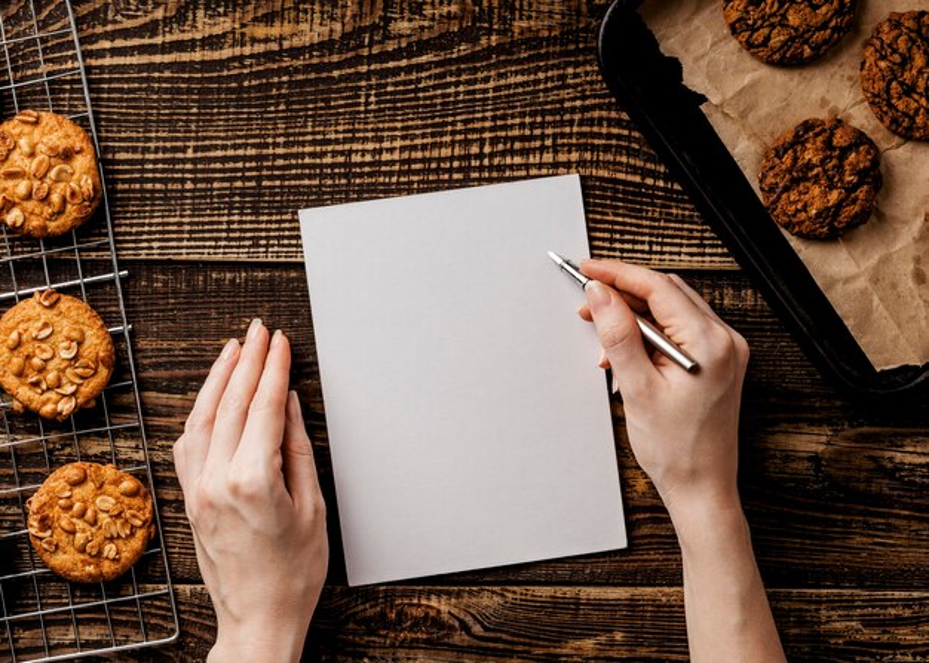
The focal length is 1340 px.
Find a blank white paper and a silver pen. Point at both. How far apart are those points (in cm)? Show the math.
Blank white paper: at (460, 380), depth ≈ 76.8 cm
Silver pen: at (641, 322), depth ≈ 71.7 cm
Offset across the image ≈ 10.2 cm
Depth offset = 76.8 − 71.7 = 5.1 cm
Distance = √(offset across the image² + depth offset²) = √(10.2² + 5.1²) = 11.4 cm
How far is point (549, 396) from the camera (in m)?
0.77
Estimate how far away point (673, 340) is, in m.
0.72
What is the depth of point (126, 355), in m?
0.77
